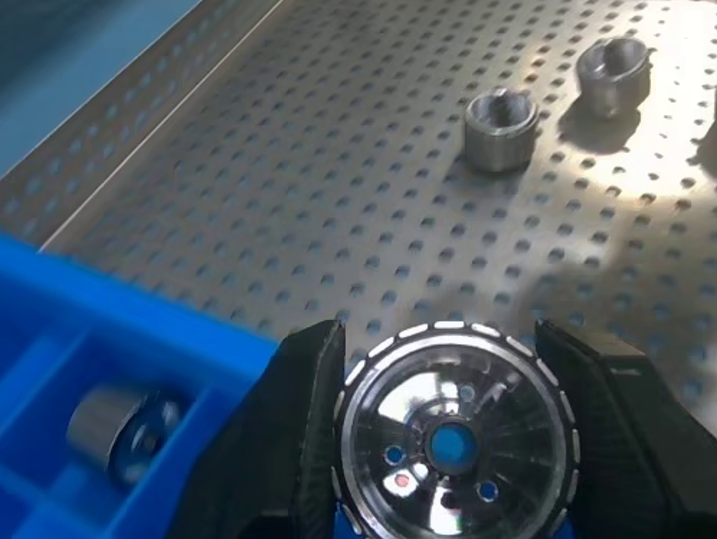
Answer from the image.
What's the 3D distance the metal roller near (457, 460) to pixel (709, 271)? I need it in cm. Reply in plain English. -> From the metal roller near (457, 460) to pixel (709, 271) it is 19.3 centimetres.
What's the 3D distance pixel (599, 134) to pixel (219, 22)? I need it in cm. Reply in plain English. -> From pixel (599, 134) to pixel (219, 22) it is 25.2 centimetres.
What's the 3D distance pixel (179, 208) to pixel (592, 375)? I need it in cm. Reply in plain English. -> From pixel (179, 208) to pixel (592, 375) it is 26.1 centimetres.
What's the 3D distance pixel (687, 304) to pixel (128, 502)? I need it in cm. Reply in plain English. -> From pixel (687, 304) to pixel (128, 502) it is 20.9 centimetres.
